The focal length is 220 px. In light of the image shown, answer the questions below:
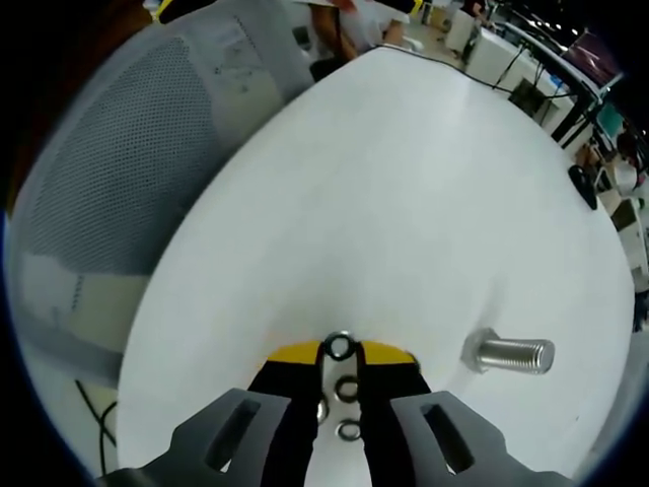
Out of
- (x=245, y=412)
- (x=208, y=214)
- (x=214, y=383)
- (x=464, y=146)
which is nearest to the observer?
(x=245, y=412)

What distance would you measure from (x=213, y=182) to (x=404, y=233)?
0.521ft

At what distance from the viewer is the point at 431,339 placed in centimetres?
12.0

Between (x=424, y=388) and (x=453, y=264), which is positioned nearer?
(x=424, y=388)

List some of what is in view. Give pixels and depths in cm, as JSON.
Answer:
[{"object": "small washer", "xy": [339, 336], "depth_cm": 12.2}]

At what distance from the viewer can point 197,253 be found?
139 mm

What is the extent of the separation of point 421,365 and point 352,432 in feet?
0.209

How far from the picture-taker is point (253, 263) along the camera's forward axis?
0.448 feet

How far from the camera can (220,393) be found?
10.9cm

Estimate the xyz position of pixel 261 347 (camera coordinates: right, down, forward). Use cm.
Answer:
(-4.4, 6.2, 12.0)

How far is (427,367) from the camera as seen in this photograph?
0.114 metres

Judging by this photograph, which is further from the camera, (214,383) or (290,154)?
(290,154)

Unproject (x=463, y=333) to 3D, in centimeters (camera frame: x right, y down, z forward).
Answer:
(9.1, 5.8, 12.0)

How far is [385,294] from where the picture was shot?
0.130 metres

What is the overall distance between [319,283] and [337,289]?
11 millimetres

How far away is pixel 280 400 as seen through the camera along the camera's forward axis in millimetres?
56

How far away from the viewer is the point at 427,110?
188 mm

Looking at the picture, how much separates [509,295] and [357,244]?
13.3 centimetres
